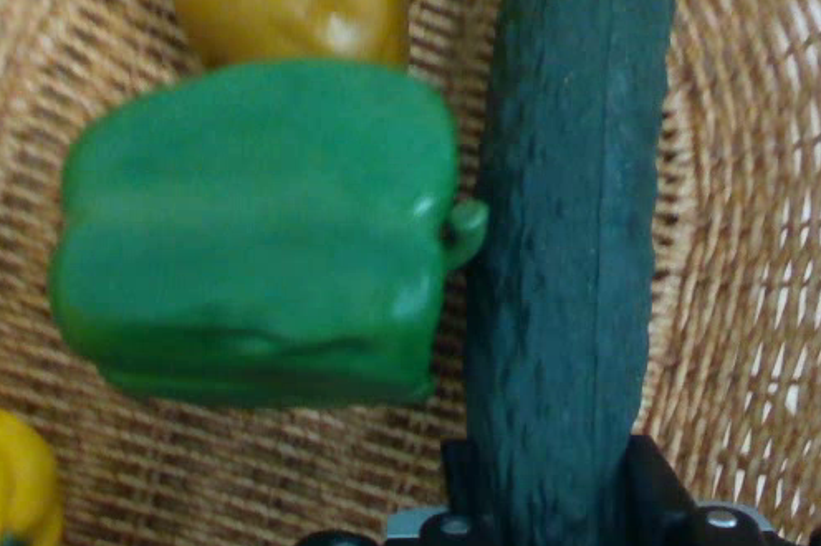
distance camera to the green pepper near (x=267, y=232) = 18.3 cm
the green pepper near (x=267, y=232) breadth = 7.9 cm
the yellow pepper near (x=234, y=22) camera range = 21.2 cm
